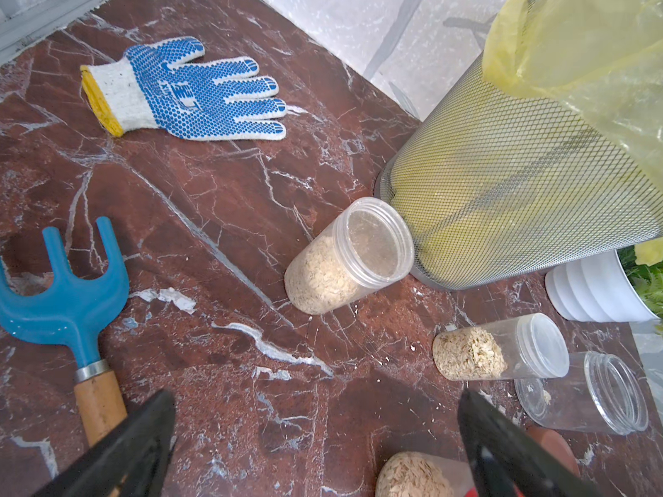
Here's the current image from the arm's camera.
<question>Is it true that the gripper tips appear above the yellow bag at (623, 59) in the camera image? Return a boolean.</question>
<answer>false</answer>
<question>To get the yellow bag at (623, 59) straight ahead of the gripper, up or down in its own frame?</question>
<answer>up</answer>
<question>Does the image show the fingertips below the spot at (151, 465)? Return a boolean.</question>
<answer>false</answer>
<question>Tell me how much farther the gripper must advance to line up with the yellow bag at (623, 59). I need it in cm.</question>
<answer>around 12.0 cm</answer>
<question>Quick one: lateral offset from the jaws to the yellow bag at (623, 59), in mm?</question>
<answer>169 mm to the right</answer>
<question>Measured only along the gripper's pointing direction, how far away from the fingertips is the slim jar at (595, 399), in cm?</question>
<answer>around 14.5 cm</answer>
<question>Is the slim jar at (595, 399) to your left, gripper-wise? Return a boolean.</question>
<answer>false</answer>
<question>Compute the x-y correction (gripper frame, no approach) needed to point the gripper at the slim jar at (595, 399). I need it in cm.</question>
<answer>31.2 cm to the right; 19.7 cm down</answer>
